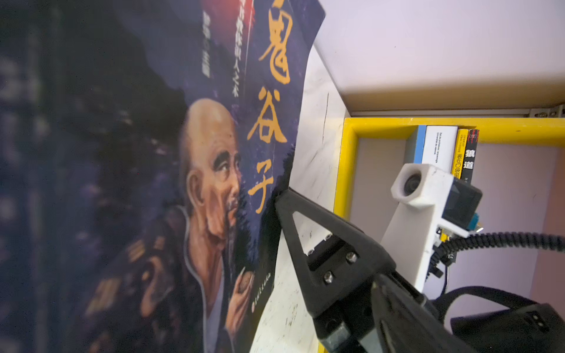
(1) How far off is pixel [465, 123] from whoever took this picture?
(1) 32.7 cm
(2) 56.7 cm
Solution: 1
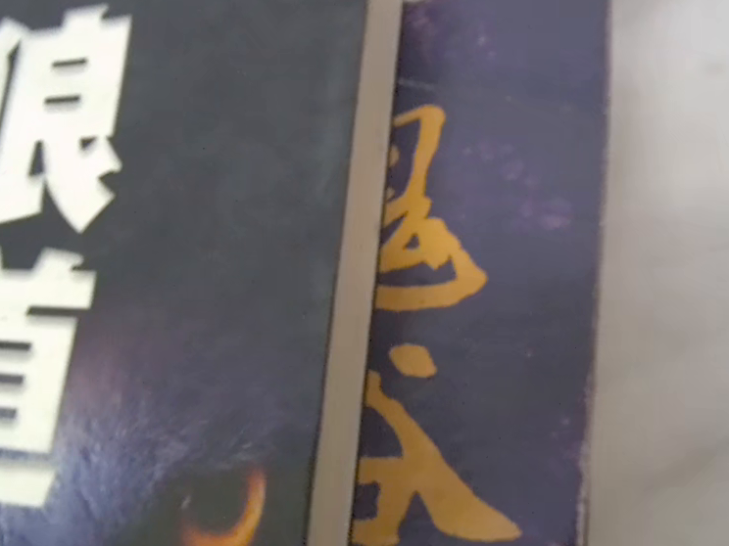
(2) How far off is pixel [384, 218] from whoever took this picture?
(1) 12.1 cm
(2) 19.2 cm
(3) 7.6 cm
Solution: 1
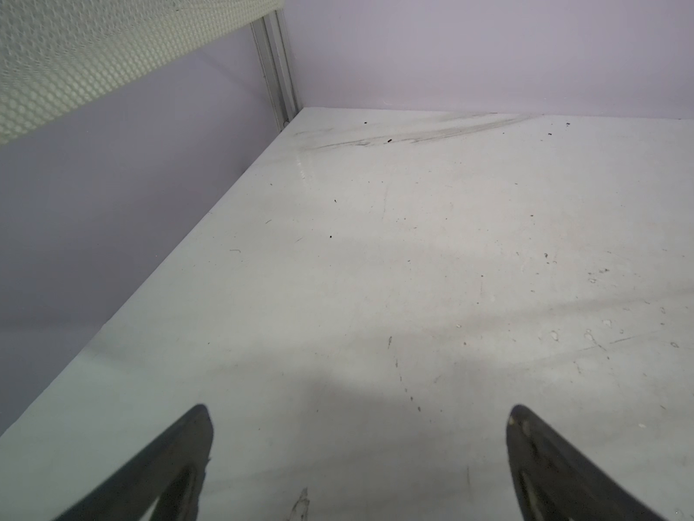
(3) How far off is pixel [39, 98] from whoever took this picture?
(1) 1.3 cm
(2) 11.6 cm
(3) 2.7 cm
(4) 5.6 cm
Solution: 2
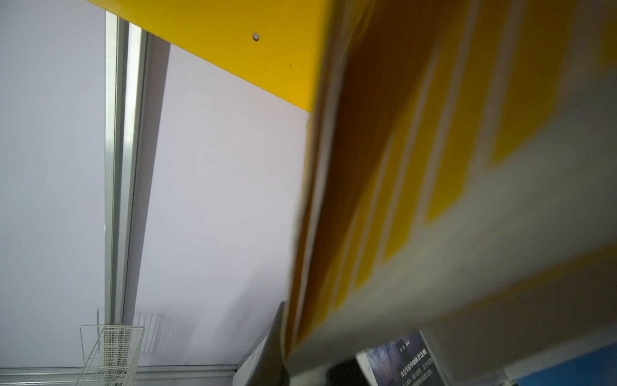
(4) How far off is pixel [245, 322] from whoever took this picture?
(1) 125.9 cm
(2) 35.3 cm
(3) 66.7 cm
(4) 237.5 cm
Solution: 3
